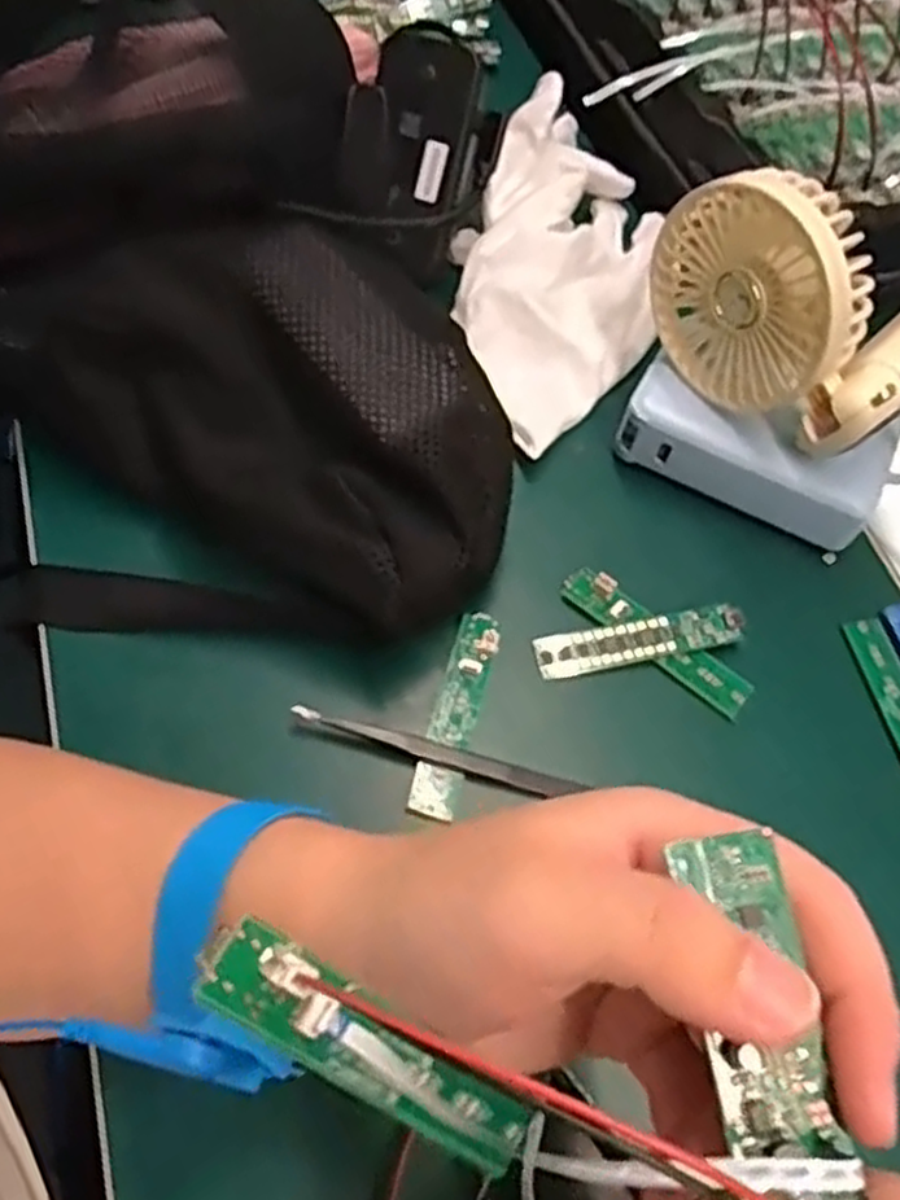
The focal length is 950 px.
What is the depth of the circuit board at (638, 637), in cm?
38.3
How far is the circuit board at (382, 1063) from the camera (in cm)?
18.9
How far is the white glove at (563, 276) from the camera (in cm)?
46.0
